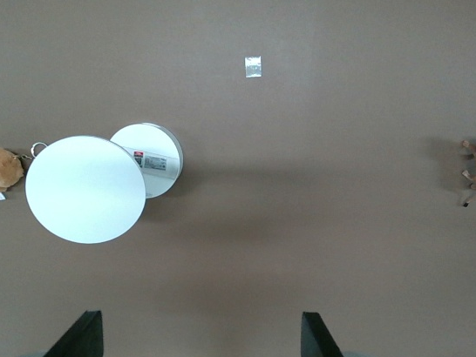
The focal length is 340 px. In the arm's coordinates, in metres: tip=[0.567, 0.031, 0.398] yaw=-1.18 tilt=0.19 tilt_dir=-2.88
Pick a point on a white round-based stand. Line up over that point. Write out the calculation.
White round-based stand: pixel (150, 144)
Going straight down, the gripper lands at: (223, 162)
Gap right in the image ≈ -0.111 m
Gap up in the image ≈ 0.035 m
Image right, in the arm's axes = (cos(yaw), sin(yaw)) = (cos(-1.18), sin(-1.18)) = (0.381, -0.925)
Image up, in the arm's axes = (-sin(yaw), cos(yaw)) = (0.925, 0.381)
Move = gap right × image right + gap up × image up = -0.111 × (0.381, -0.925) + 0.035 × (0.925, 0.381) = (-0.010, 0.116) m
New position = tip + move = (0.567, 0.031) + (-0.010, 0.116) = (0.557, 0.147) m
Length of the move = √((-0.010)² + 0.116²) = 0.116 m
Lined up before the move (within 0.02 m)? 0.116 ≥ 0.02, so no
